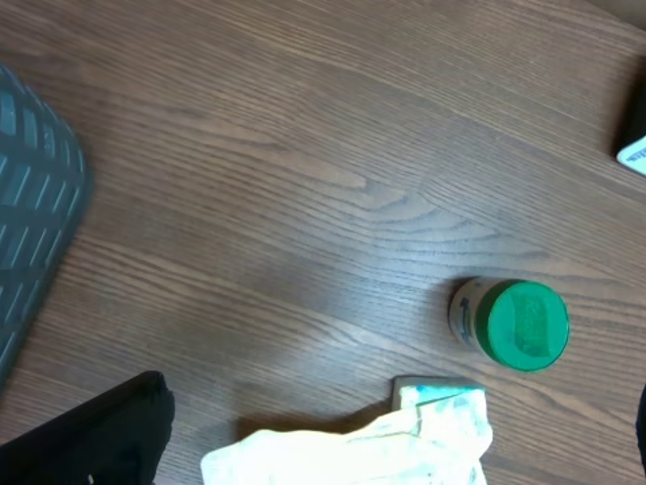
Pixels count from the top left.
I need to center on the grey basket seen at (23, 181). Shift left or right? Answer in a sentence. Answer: Horizontally, the grey basket seen at (23, 181) is offset from the gripper to the left.
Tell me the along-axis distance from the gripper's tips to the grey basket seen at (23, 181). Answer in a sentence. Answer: Moving straight along its axis, the tool tip reaches the level of the grey basket seen at (23, 181) after 149 mm.
